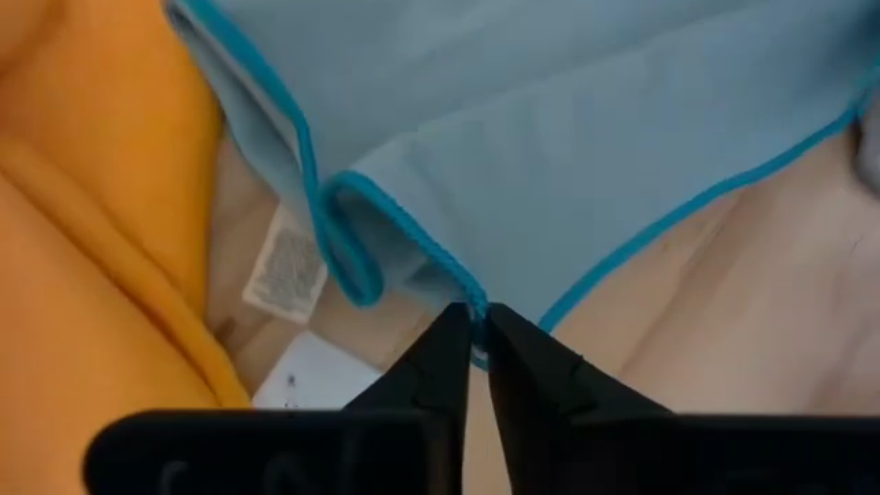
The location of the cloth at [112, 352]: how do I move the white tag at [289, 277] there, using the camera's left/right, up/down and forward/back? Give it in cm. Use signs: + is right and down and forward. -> [-3.9, +2.0, -3.5]
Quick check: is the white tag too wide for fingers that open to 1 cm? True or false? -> True
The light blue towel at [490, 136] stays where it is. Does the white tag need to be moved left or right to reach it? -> right
